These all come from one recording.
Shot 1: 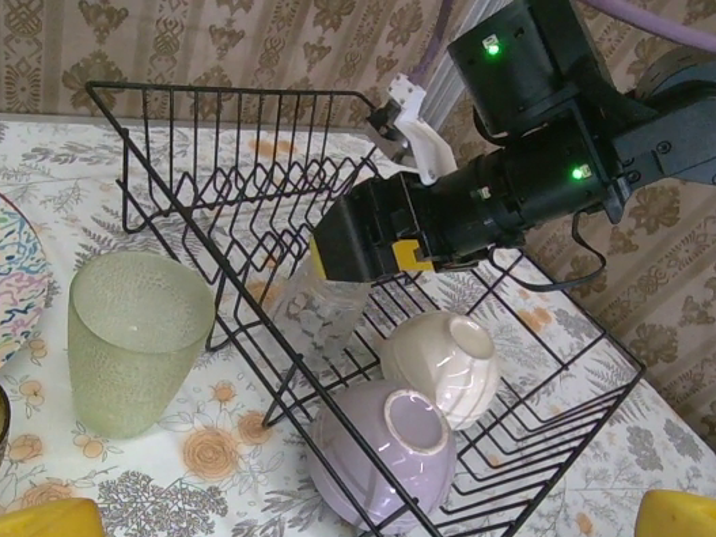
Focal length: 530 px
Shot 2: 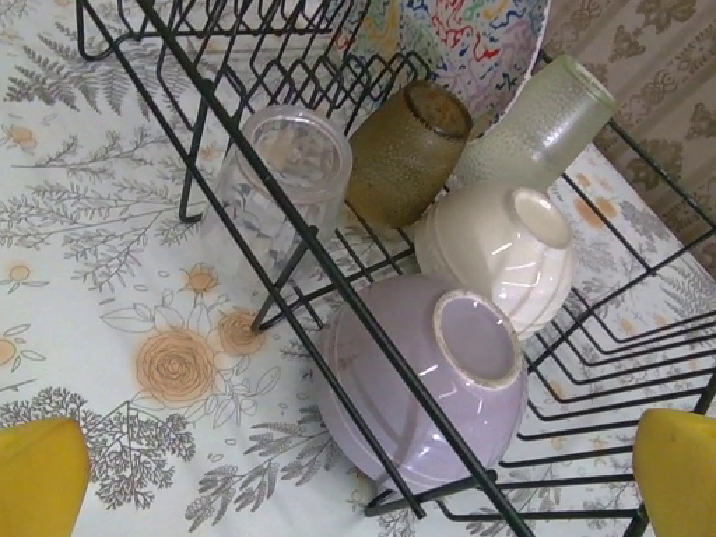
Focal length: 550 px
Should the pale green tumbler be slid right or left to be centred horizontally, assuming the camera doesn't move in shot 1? right
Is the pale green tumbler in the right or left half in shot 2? right
